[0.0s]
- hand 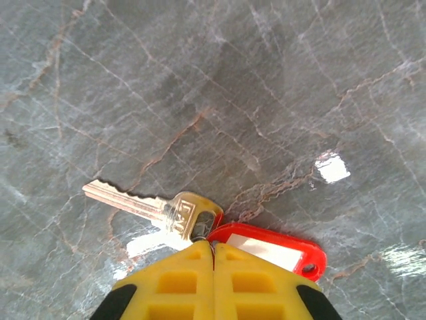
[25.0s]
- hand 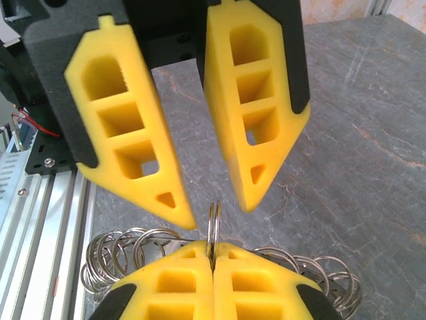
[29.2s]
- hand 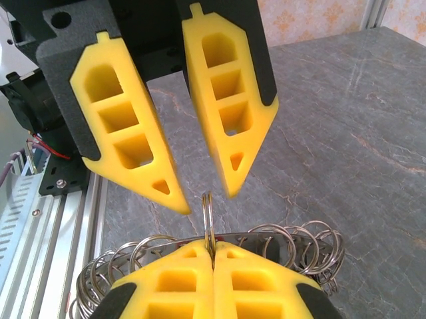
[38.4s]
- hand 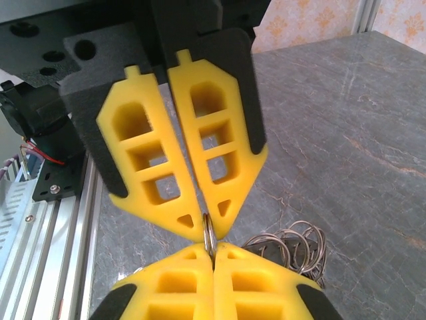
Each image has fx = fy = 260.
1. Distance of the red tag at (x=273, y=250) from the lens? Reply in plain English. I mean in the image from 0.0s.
About 99 millimetres from the camera.
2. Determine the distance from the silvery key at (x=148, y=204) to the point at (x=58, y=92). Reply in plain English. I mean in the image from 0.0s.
Estimated: 50 millimetres.
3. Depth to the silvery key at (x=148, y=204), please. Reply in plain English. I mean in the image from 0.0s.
Close to 99 millimetres.
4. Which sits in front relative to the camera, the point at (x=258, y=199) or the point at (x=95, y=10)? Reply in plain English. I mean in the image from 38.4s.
Looks like the point at (x=95, y=10).
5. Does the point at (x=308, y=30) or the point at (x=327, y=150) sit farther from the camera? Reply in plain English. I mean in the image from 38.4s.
It's the point at (x=308, y=30).
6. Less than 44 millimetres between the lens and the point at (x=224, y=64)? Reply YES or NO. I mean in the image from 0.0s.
NO.
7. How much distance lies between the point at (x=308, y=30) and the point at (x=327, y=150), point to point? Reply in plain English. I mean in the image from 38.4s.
The distance is about 492 millimetres.
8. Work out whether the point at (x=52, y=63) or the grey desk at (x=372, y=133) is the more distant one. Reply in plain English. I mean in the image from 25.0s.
The grey desk at (x=372, y=133), it's more distant.
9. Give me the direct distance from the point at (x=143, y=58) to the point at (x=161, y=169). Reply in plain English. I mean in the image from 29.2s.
About 64 millimetres apart.
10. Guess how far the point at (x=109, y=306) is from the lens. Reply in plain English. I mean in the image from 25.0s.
Close to 55 millimetres.
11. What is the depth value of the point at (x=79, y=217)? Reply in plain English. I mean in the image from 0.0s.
Depth: 103 millimetres.
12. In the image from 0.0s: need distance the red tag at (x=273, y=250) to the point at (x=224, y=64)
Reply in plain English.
Best guess: 69 millimetres.
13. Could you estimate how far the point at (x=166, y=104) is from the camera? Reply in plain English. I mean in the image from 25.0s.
The camera is 455 millimetres from the point at (x=166, y=104).
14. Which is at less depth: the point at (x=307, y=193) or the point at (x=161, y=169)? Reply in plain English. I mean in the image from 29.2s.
It looks like the point at (x=161, y=169) is nearer.
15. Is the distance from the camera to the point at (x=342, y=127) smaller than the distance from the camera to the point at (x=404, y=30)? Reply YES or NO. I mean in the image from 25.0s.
YES.
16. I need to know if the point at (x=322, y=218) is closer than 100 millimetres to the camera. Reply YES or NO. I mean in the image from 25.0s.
NO.
